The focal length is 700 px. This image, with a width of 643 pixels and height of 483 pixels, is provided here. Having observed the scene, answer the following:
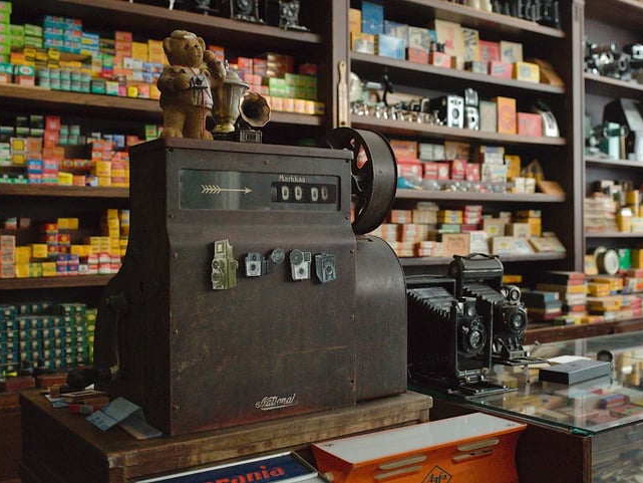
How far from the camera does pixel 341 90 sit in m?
3.51

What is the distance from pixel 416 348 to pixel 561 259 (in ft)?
10.1

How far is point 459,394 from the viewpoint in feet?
5.87

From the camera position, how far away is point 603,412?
1.61 metres

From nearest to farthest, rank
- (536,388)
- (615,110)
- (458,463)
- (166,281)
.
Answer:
(166,281) < (458,463) < (536,388) < (615,110)

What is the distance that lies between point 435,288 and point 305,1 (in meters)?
2.20

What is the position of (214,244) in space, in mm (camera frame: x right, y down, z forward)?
(-189, 5, 1246)

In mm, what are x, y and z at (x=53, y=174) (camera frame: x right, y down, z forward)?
(-1097, -275, 2905)

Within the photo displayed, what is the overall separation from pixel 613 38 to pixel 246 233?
17.1ft

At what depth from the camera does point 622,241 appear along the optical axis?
5.59 m

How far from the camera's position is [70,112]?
3.22 metres

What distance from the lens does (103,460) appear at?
1.14 metres

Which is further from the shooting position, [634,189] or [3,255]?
[634,189]

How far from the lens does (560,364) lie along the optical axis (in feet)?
6.75

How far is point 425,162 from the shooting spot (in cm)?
418

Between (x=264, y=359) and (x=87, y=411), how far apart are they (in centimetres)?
38

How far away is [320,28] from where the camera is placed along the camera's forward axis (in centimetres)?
358

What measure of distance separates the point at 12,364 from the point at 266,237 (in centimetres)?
182

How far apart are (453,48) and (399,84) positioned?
1.28 feet

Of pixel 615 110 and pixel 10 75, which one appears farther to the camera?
pixel 615 110

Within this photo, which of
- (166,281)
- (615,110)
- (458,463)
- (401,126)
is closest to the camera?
(166,281)

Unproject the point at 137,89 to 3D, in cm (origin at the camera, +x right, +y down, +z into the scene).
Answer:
(-79, -65, 306)

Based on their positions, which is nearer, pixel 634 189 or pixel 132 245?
pixel 132 245
